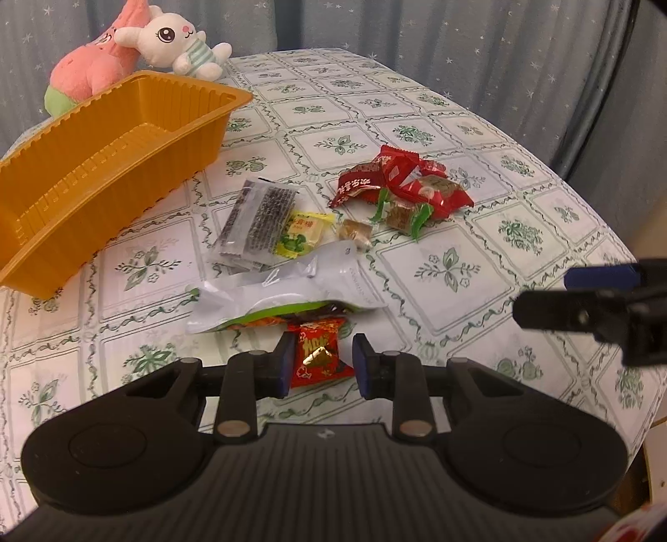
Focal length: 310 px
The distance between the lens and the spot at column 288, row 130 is 31.9 centimetres.
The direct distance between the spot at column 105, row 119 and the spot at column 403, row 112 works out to 38.2 centimetres.
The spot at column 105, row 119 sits 27.4 centimetres from the camera.
